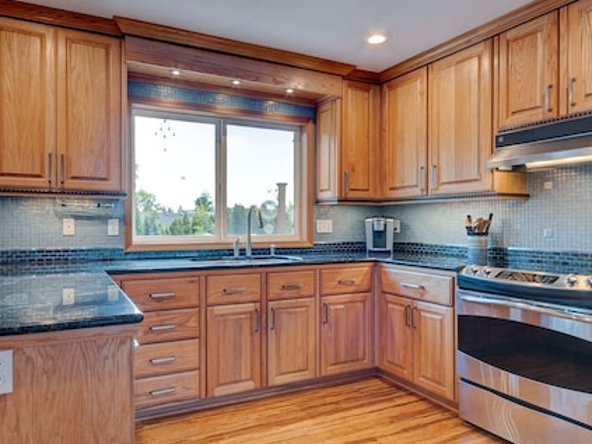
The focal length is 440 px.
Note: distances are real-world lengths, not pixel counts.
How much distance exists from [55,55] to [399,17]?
6.93 feet

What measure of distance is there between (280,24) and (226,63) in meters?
0.48

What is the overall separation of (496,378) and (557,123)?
144 centimetres

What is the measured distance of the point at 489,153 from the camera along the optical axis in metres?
2.96

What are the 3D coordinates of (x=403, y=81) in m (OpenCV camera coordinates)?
(0.85, -1.12, 3.60)

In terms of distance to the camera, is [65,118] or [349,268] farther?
[349,268]

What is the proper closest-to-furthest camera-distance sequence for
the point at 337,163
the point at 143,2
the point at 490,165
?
the point at 143,2 → the point at 490,165 → the point at 337,163

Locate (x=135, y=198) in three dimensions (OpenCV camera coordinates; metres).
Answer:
(-1.20, -0.18, 3.13)

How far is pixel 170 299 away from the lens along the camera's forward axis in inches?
102

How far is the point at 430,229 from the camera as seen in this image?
374cm

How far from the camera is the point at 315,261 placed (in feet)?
10.3

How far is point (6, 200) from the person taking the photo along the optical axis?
262cm

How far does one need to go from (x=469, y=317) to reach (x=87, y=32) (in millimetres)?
2872

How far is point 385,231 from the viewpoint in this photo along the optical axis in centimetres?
376

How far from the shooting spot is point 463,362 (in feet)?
8.81

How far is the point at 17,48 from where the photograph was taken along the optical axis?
2.39 meters

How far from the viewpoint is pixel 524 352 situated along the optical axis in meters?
2.38

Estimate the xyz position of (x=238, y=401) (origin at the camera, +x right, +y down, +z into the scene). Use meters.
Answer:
(-0.39, 1.19, 2.87)

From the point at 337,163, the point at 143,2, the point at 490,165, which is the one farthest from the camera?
the point at 337,163

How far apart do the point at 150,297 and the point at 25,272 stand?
69 centimetres

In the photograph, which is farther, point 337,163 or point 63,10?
point 337,163

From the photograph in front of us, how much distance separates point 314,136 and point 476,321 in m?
1.99

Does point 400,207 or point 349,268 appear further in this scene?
point 400,207
